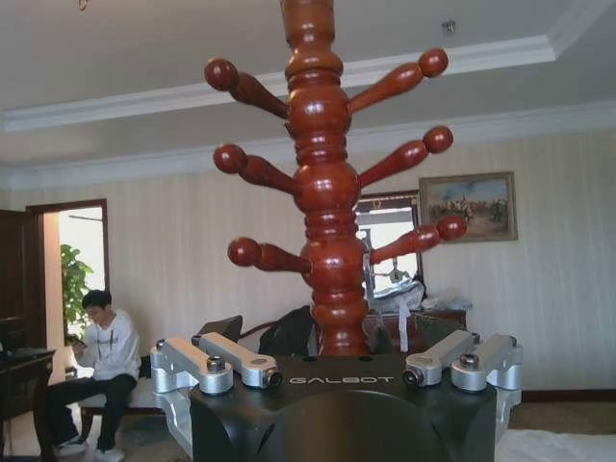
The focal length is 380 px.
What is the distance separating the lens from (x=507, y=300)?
130.06 inches

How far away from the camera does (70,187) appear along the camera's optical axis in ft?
13.086

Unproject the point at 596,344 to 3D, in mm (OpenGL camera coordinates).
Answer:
(2425, -912, -3182)

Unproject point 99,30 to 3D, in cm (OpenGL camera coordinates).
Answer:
(-112.2, 110.2, -200.9)

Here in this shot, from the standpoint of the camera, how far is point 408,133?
11.429 feet

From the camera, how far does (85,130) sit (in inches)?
121.02

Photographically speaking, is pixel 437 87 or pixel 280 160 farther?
pixel 280 160

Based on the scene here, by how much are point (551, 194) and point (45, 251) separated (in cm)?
508.6

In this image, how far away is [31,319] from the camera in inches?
153.40

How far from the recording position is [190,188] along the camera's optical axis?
378.9cm

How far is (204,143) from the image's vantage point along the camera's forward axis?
3605 mm

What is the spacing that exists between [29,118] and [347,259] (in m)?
3.438

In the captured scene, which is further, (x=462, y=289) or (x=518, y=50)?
(x=462, y=289)

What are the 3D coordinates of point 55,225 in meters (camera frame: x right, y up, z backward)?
(-2.781, 0.117, -4.118)

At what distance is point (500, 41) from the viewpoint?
7.815 feet

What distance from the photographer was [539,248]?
10.784ft

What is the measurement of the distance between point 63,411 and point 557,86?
4459mm

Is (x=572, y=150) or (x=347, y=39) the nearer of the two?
(x=347, y=39)

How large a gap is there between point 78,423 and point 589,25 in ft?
14.581

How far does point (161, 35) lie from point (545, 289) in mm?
3473

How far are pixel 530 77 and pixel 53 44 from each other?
304.7cm

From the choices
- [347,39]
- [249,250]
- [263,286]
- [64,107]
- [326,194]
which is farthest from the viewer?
[263,286]

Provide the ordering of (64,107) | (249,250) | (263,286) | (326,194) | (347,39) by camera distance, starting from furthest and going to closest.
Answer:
(263,286) > (64,107) > (347,39) > (326,194) > (249,250)
